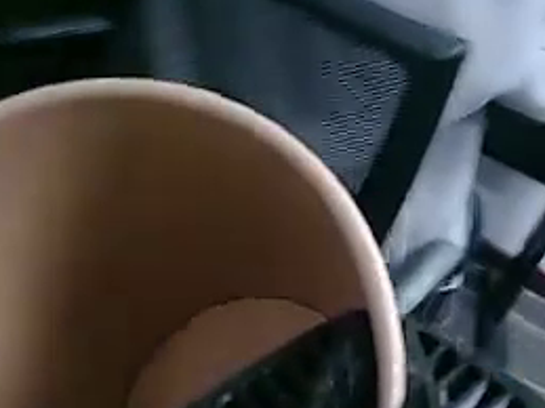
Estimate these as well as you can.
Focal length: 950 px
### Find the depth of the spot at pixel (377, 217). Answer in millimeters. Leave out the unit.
726

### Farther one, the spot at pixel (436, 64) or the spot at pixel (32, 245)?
spot at pixel (436, 64)

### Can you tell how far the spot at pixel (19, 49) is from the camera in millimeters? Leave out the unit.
967

